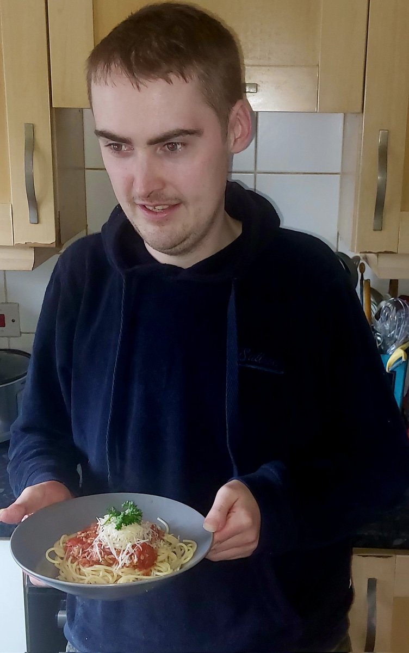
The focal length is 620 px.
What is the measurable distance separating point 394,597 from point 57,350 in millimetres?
828

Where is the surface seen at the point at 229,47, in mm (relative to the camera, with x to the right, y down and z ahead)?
(36, -396, 884)

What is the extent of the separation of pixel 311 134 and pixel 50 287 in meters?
0.84

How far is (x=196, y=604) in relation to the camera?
911 mm

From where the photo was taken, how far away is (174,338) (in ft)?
3.05

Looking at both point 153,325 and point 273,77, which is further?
point 273,77

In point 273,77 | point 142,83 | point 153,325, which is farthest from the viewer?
point 273,77

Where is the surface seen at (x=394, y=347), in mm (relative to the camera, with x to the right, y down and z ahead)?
(439, 50, 1438)

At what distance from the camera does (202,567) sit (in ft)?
3.01

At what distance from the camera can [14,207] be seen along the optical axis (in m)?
1.26

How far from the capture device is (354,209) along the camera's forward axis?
1.26 meters

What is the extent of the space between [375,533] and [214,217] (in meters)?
0.69

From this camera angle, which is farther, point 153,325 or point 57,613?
point 57,613

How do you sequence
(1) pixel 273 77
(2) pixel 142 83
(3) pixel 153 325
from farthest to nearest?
(1) pixel 273 77, (3) pixel 153 325, (2) pixel 142 83

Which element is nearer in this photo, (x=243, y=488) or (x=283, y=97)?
(x=243, y=488)

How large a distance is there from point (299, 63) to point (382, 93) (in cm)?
16

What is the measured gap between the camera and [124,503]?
873 mm

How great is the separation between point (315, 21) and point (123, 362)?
0.72 m

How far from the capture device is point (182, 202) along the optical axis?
853 millimetres

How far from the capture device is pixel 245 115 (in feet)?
3.00

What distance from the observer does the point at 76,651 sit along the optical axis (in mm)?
982

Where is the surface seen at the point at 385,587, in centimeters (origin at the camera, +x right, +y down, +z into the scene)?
(36, 51, 123)

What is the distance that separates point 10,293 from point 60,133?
54 cm
